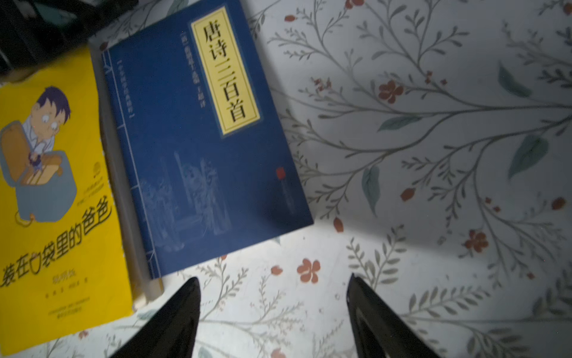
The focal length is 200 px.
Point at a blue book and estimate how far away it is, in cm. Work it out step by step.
Position in the image: (217, 193)
Endpoints: (157, 23), (233, 250)
Size in the image = √((233 − 157)² + (250 − 23)²) = 239 px
Physical size ≈ 18.8 cm
Distance from the camera = focal length × physical size / size in the image = 200 × 18.8 / 239 = 15.7 cm
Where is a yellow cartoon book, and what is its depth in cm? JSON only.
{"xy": [64, 280], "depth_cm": 15.4}
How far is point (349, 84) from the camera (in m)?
0.15
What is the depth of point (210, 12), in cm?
16.4
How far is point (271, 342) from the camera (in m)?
0.14
